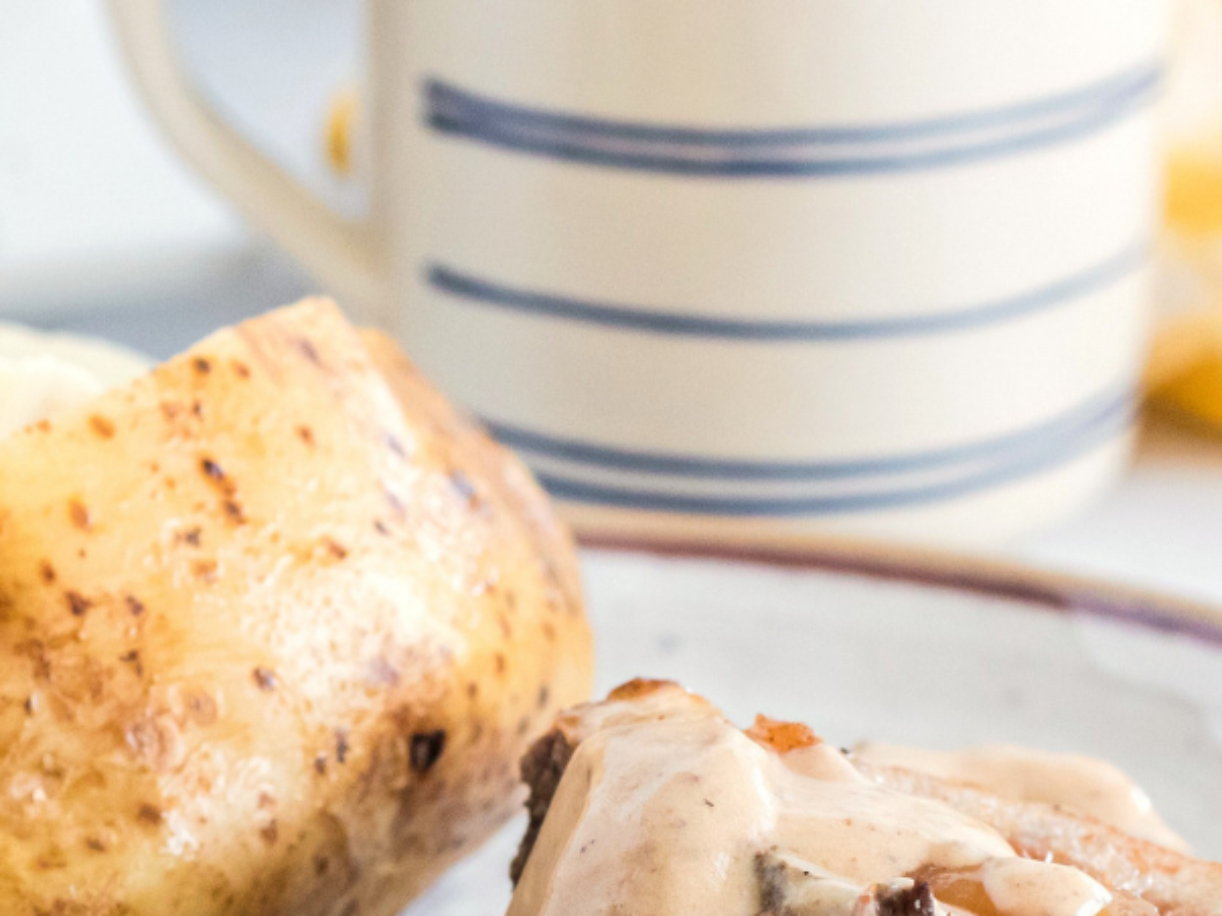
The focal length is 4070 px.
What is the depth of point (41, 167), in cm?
53.7
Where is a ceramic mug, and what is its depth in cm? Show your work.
Location: (740, 159)
Edges: (114, 15), (1141, 248)
Apparent size = √((1141 - 114)² + (248 - 15)²) = 1053 px
Actual size ≈ 11.4 cm
Distance from the camera = focal length × actual size / apparent size = 4070 × 11.4 / 1053 = 44.1 cm
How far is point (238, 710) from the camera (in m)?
0.337
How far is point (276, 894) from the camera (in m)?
0.343
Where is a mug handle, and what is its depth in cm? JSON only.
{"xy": [169, 84], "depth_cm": 45.4}
